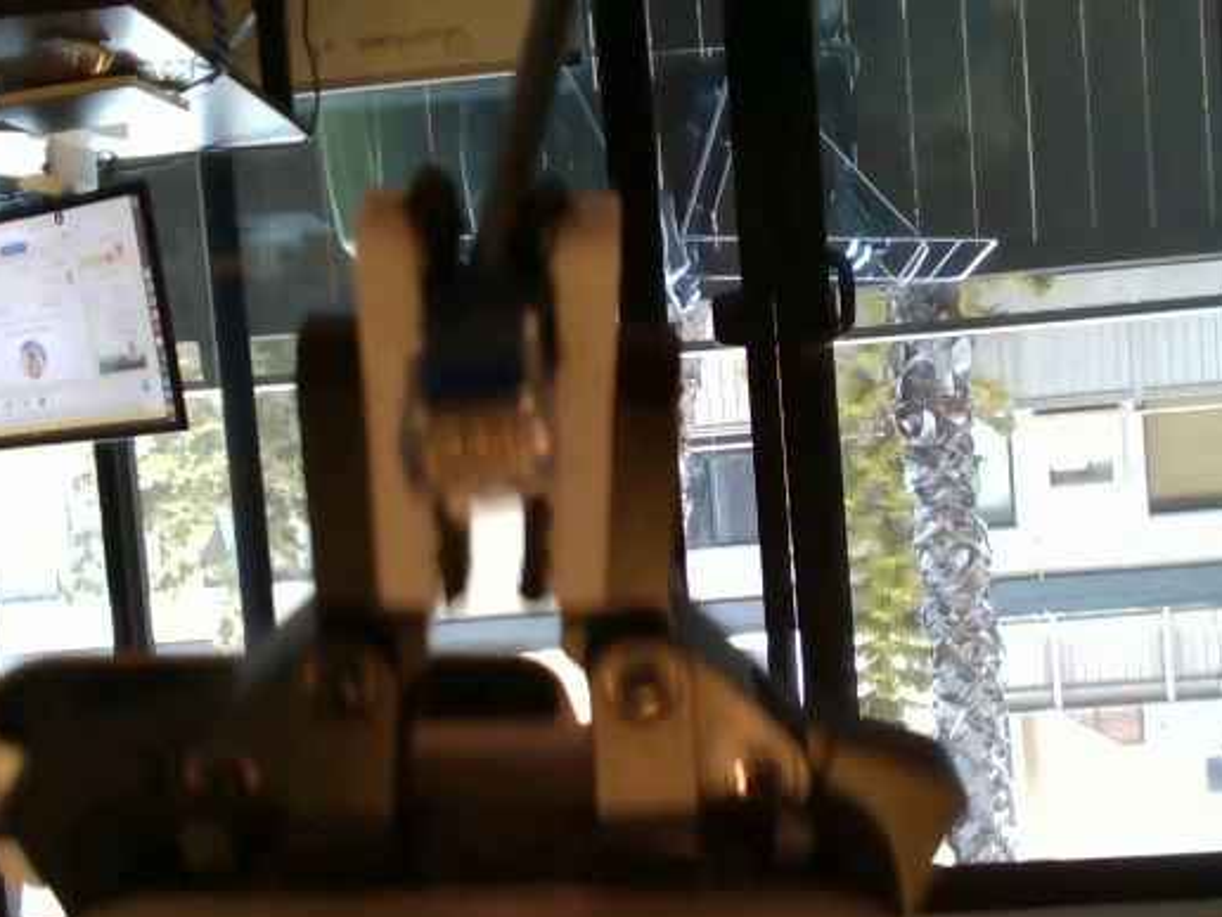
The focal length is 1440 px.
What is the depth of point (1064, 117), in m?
2.621
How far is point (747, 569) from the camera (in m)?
2.619
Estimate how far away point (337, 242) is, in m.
2.652
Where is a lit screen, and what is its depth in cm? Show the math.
Location: (41, 321)
Edges: (24, 211), (49, 441)
Size in pixels = sqrt((49 - 24)^2 + (441 - 211)^2) = 231 px
True size: about 30.1 cm
Distance from the camera = focal length * true size / size in pixels = 1440 * 30.1 / 231 = 187.6 cm
